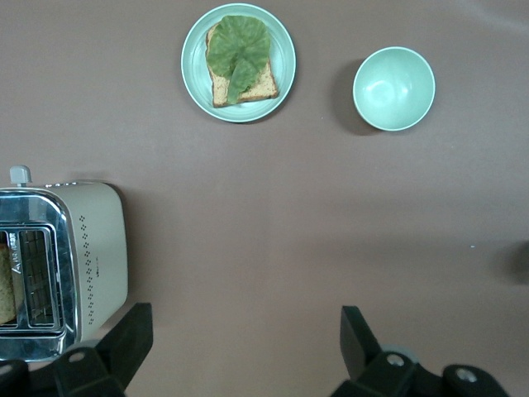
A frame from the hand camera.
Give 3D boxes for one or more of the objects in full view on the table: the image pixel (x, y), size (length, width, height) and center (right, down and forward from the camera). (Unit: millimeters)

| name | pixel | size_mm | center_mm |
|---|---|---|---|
| mint green bowl | [394, 88] | [130, 127, 48] | [218, -185, 552] |
| mint green plate | [197, 80] | [196, 194, 19] | [-45, -235, 567] |

